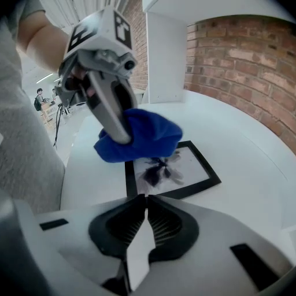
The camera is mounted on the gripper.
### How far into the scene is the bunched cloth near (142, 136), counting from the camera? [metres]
Close to 0.107 m.

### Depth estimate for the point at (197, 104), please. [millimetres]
426 mm.

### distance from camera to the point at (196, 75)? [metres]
It's roughly 0.415 m from the lens.

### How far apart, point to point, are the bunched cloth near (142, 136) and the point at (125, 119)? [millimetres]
Roughly 31 mm in a straight line.

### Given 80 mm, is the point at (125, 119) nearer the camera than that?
No.

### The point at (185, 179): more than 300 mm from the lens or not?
No.

